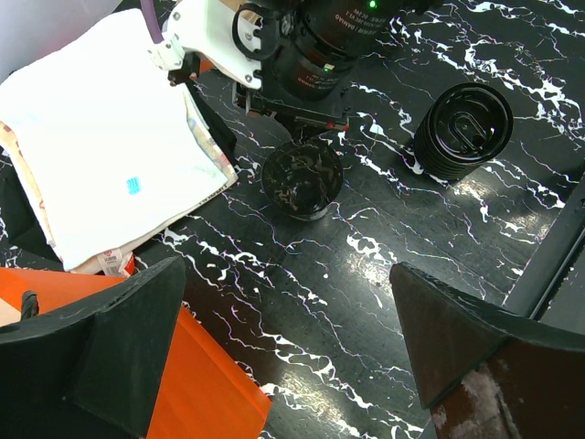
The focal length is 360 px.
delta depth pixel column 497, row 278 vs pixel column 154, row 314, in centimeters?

About 32.6 cm

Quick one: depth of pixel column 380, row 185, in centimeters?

About 47.2 cm

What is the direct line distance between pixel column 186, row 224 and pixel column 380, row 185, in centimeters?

About 26.6 cm

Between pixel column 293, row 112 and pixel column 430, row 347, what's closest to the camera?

Pixel column 430, row 347

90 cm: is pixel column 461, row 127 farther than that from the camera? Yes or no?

No

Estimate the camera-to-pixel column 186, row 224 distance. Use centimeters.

About 48.0 cm

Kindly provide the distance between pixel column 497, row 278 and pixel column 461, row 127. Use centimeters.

About 19.3 cm

